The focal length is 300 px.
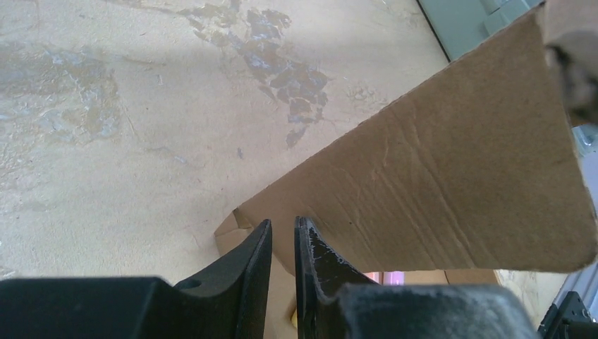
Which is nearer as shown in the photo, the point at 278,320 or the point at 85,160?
the point at 85,160

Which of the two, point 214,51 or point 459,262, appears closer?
point 459,262

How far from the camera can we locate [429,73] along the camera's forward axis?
0.501 m

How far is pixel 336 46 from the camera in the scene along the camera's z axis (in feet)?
1.305

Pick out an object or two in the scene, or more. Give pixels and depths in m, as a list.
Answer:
- cardboard (437, 170): 0.100 m

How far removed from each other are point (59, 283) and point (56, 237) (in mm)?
210

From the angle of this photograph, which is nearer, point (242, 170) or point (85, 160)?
point (85, 160)

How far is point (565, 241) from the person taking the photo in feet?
0.272

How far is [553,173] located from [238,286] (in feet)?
0.283

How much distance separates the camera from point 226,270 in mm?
85

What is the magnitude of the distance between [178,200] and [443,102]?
8.21 inches

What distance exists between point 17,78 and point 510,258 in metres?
0.301

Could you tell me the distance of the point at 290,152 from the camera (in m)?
0.308

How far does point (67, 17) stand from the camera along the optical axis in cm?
23.6

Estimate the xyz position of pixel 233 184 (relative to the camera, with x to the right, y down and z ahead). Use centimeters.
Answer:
(-6.2, 1.1, 26.7)

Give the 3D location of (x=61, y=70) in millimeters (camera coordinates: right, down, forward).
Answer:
(-180, -75, 223)

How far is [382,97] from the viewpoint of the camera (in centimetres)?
41.6

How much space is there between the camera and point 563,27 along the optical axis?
6.7cm
